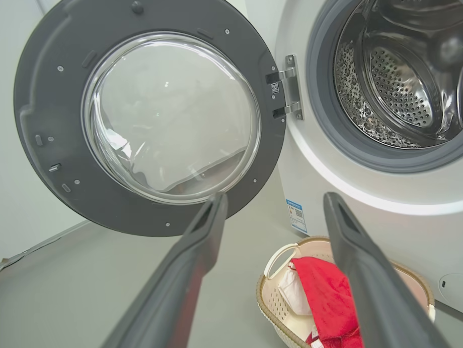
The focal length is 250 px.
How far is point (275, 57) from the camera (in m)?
0.538
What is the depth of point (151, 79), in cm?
37.8
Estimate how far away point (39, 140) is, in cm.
35.6
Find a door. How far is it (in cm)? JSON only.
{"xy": [44, 96], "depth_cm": 34.4}
